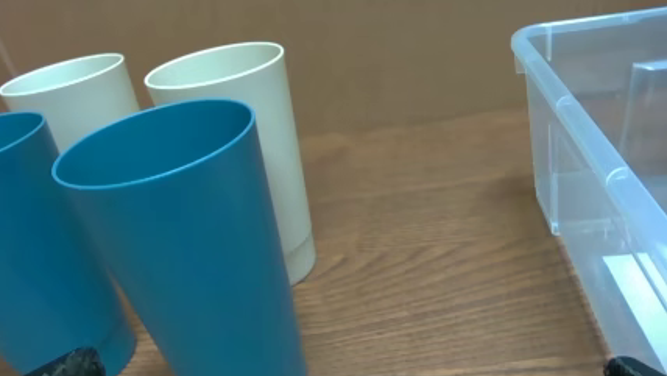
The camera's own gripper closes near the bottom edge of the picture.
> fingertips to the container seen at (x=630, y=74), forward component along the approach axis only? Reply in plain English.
About 12.4 inches.
